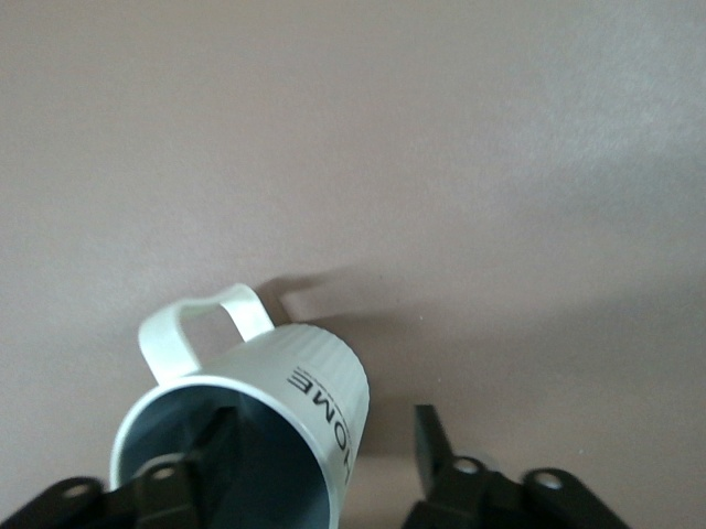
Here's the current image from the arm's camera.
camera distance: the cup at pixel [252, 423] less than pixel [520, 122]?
Yes
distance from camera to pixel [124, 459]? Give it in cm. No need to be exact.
Approximately 13 centimetres
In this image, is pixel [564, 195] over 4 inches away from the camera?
Yes
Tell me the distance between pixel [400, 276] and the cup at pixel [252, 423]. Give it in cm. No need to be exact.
Approximately 10 centimetres
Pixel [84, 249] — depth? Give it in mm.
Approximately 239 millimetres
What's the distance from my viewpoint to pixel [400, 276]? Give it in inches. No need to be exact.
Approximately 8 inches
